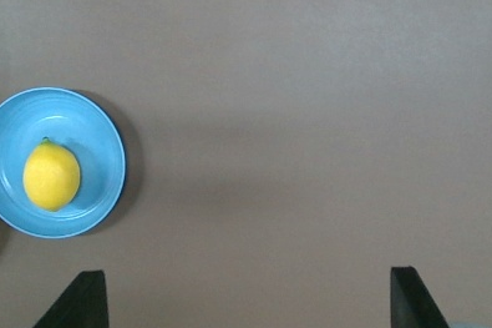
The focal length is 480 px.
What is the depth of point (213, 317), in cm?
65.3
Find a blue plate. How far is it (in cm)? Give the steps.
Pixel: (61, 115)
Endpoints: (50, 87), (50, 237)
Span in pixels = 237 − 87 = 150 px
True span ≈ 19.8 cm
Distance from the camera = focal length × true span ÷ span in pixels = 480 × 19.8 ÷ 150 = 63.4 cm
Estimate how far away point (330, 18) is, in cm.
62.4
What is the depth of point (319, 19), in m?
0.625
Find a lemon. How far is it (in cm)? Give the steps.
Pixel: (50, 177)
Endpoints: (37, 204), (65, 147)
Span in pixels = √((65 − 37)² + (204 − 147)²) = 64 px
True span ≈ 7.6 cm
Distance from the camera = focal length × true span ÷ span in pixels = 480 × 7.6 ÷ 64 = 57.0 cm
